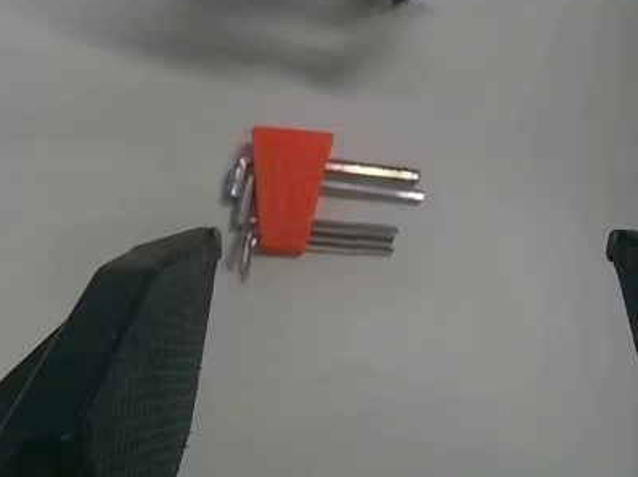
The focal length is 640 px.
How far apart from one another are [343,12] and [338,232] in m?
0.115

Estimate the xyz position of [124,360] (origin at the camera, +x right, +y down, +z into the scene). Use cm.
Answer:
(-2.0, 1.3, 6.8)

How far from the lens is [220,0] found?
26.9cm

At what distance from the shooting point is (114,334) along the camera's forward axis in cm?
6.8

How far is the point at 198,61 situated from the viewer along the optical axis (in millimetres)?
249

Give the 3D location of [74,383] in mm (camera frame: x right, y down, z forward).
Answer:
(-23, 14, 63)

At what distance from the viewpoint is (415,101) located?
24.8 centimetres

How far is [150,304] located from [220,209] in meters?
0.142

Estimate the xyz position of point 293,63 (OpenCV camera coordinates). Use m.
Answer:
(-0.010, -0.071, 0.253)

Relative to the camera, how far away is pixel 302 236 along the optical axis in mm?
204

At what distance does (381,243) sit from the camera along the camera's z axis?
0.211 meters

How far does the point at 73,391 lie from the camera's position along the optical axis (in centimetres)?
6.3

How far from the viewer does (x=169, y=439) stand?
0.262 ft

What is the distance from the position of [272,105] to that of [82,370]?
18.7 centimetres

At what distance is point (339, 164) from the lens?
22.5 centimetres
